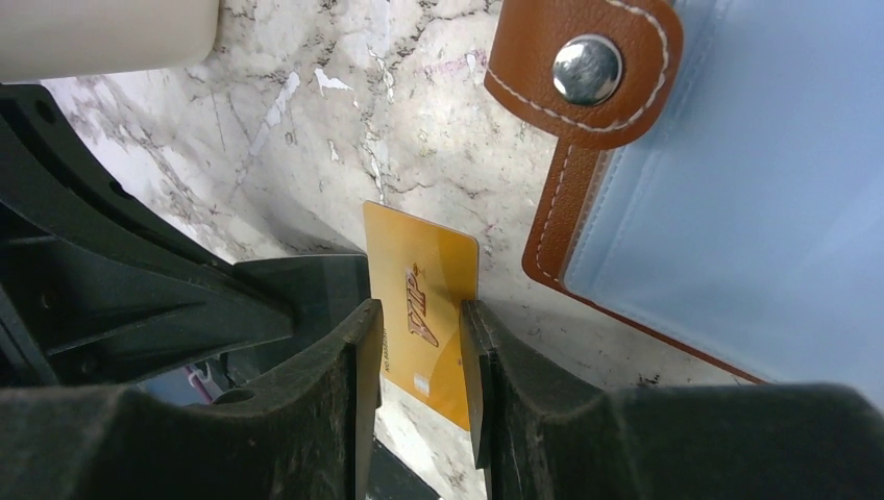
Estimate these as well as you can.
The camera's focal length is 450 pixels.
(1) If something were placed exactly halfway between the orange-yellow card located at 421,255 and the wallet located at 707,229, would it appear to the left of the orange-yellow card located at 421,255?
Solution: no
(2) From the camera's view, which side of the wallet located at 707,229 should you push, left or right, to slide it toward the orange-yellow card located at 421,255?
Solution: right
